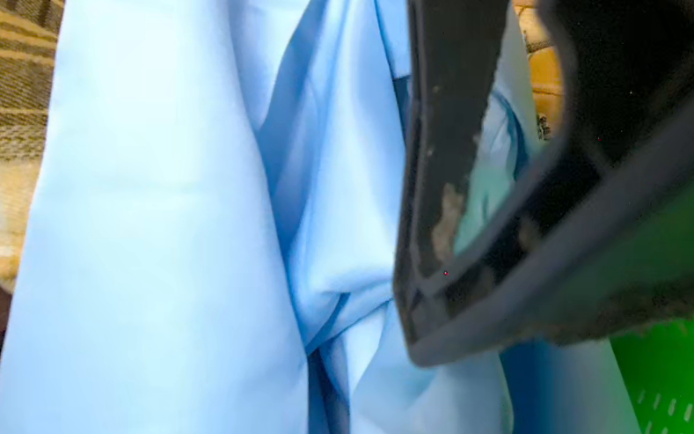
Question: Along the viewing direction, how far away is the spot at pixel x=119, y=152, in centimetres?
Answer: 15.1 cm

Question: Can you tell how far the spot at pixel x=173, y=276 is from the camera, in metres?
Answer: 0.140 m

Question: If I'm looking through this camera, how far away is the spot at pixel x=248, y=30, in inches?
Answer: 6.2 in

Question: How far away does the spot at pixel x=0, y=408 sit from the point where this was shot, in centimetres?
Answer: 17.0 cm

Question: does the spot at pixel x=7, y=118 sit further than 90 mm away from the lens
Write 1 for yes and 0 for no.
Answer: 1

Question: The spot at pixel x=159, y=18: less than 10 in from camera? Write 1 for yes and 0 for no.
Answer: 1

